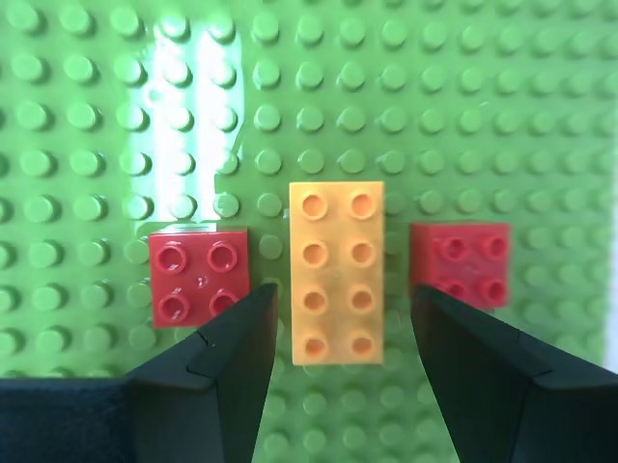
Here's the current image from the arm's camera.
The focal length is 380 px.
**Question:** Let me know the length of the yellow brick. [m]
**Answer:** 0.062

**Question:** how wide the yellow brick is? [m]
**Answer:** 0.031

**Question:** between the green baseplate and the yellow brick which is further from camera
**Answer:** green baseplate

